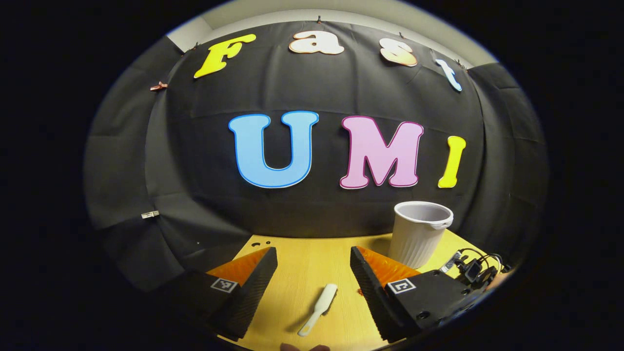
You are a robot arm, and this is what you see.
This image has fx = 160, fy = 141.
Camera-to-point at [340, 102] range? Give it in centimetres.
43.4 cm
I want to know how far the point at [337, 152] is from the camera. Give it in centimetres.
47.4 cm
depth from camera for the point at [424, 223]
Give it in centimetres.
32.2 cm
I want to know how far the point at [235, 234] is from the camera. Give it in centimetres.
58.3 cm
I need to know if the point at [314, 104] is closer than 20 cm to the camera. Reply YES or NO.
NO
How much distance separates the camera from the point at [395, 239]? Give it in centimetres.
42.8 cm
